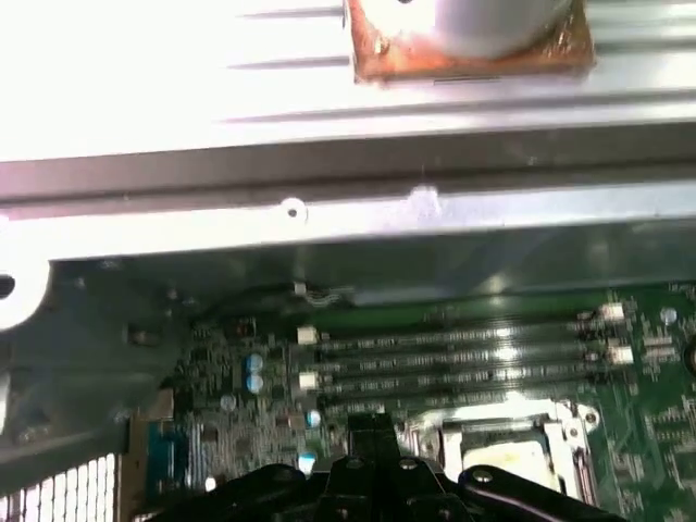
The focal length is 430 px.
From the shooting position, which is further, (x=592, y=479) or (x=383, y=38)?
(x=383, y=38)

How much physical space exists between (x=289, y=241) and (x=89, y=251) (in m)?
0.036

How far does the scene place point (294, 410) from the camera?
0.208m

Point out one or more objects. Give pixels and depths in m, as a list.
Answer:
- case wall (327, 185): 0.076 m
- socket (566, 434): 0.202 m

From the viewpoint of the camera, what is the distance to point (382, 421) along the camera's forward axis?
0.145 m

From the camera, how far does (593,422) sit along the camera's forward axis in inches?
8.24

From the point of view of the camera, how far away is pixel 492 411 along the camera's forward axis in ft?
0.683

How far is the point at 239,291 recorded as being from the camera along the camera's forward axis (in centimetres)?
17.0

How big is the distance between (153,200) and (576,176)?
0.075 m

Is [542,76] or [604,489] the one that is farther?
[542,76]

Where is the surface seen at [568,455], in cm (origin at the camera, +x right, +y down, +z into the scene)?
(10.4, 8.9, 20.0)

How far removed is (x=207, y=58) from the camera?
0.272 metres

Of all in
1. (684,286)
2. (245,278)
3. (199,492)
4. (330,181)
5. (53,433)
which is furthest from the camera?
(684,286)

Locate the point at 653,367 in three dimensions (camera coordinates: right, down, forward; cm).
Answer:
(15.6, 5.2, 21.7)

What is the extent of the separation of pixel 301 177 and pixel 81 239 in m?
0.041

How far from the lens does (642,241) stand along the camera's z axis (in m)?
0.139

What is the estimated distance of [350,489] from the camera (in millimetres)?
97

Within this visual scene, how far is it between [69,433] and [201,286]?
2.36 inches
